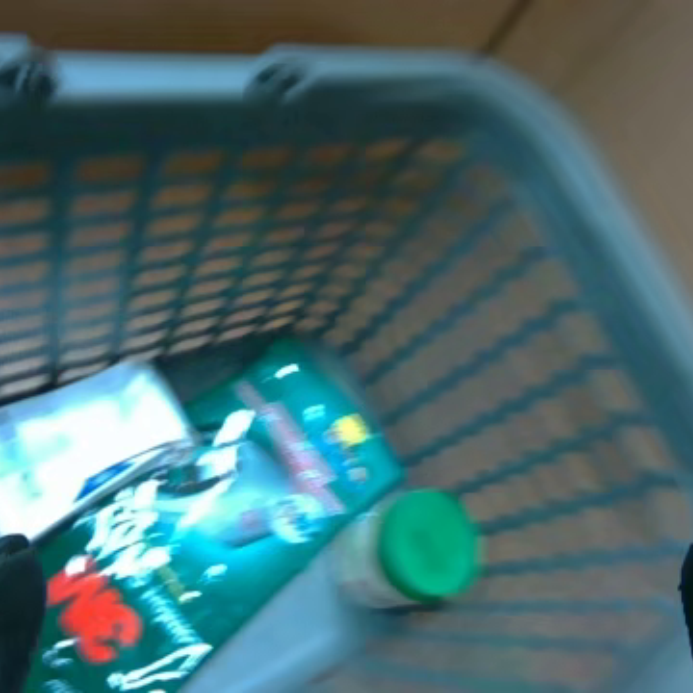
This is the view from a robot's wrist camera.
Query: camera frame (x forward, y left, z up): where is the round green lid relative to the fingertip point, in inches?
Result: 11.6, -1.5, -3.2
